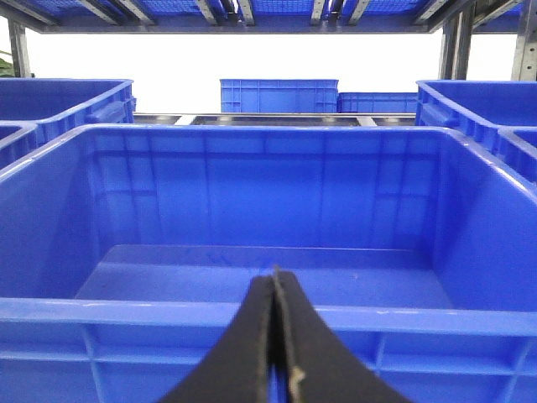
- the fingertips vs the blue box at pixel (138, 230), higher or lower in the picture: Lower
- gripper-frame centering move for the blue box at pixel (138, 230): Left 16.8 centimeters, then down 16.1 centimeters
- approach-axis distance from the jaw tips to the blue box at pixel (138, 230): 37.9 centimeters
